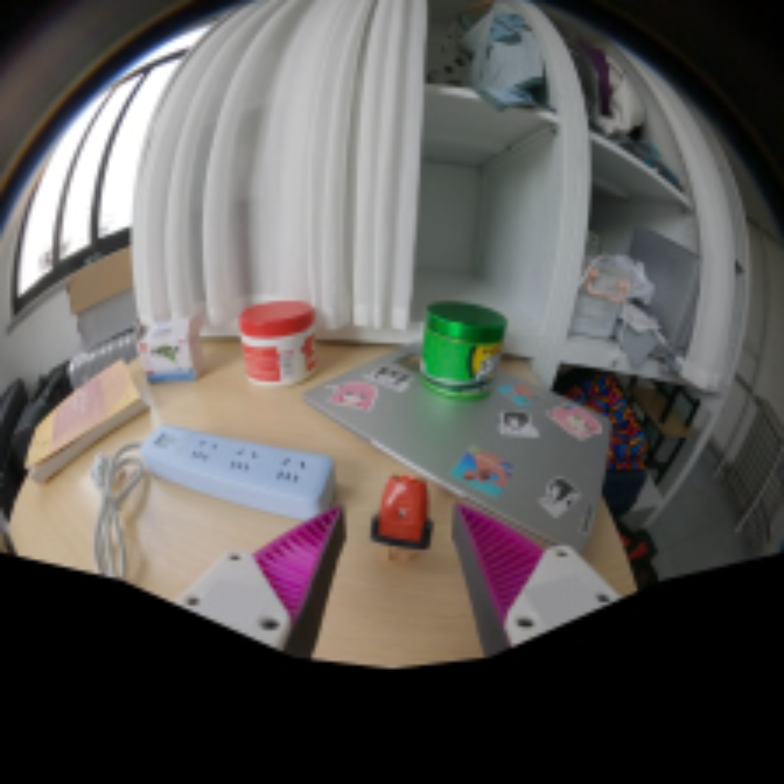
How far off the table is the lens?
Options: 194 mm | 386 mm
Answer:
194 mm
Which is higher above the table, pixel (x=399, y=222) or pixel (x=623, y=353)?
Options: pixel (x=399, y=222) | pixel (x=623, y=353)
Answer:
pixel (x=399, y=222)
